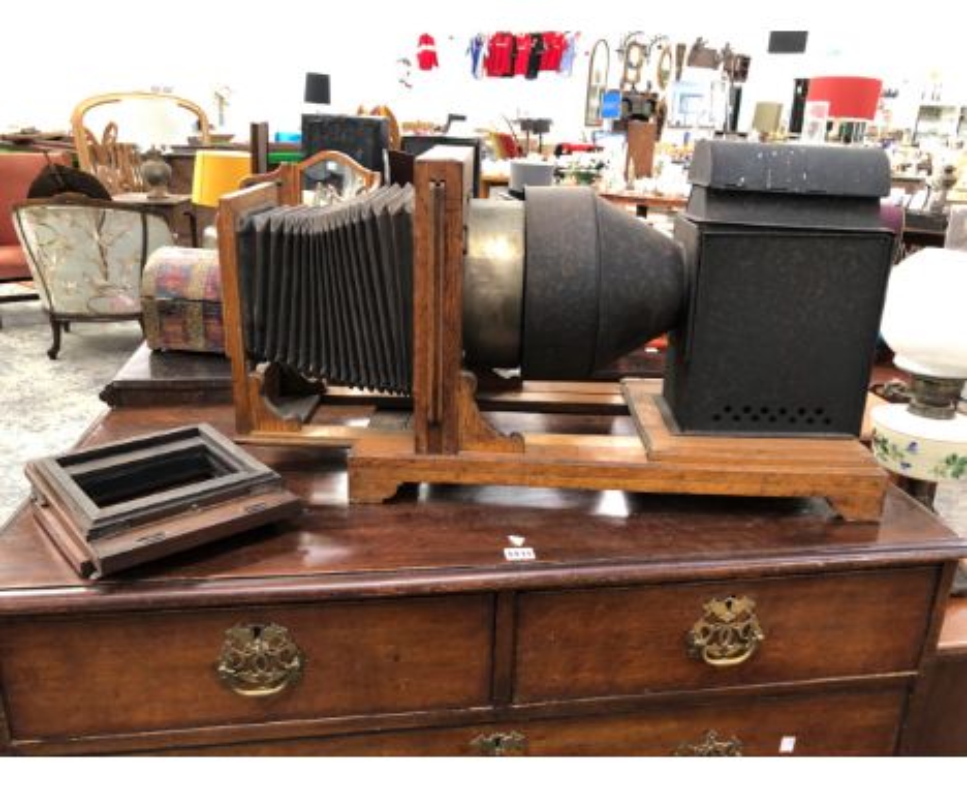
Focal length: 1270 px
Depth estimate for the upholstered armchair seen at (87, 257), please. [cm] about 477 cm
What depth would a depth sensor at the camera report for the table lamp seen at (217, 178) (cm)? about 422 cm
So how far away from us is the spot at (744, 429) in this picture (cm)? about 200 cm
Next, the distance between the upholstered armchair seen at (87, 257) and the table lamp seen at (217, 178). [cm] about 84 cm
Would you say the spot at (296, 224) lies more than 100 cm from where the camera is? yes
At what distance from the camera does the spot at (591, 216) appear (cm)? about 194 cm
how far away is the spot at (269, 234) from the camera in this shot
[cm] about 200 cm
